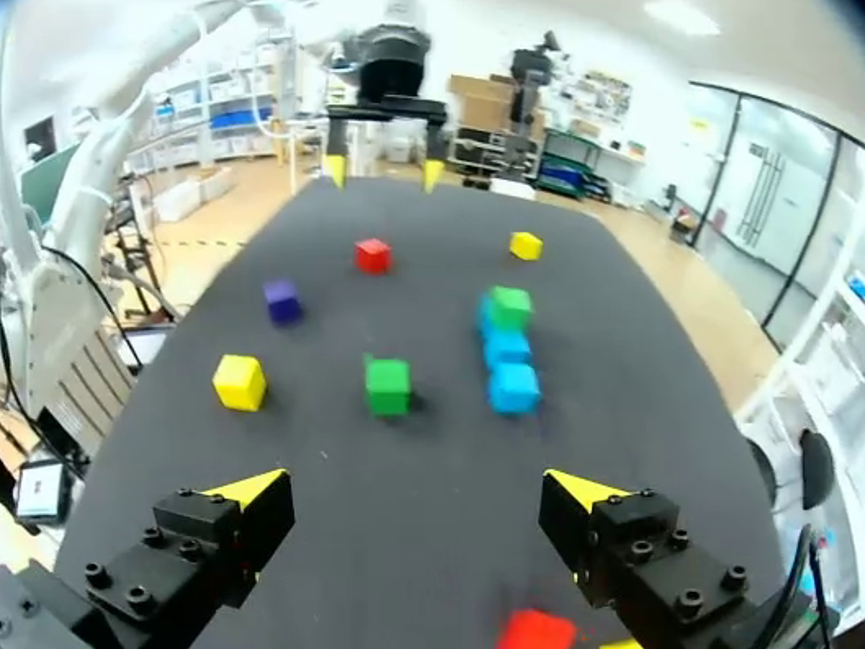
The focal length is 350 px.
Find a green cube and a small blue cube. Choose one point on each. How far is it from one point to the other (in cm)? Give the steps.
Green cube: at (388, 378), depth: about 25.9 cm
Small blue cube: at (514, 394), depth: about 26.9 cm
Gap across the image: about 10.0 cm
Depth gap = 26.9 - 25.9 = 1.0 cm
Straight-line distance = sqrt(gap across the image^2 + depth gap^2) = sqrt(10.0^2 + 1.0^2) = 10.0 cm
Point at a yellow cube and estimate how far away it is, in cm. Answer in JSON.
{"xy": [239, 381], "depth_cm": 23.3}
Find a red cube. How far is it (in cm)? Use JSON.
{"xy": [373, 252], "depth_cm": 39.4}
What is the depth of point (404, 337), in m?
0.336
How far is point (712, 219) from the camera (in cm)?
290.0
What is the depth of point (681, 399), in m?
0.320
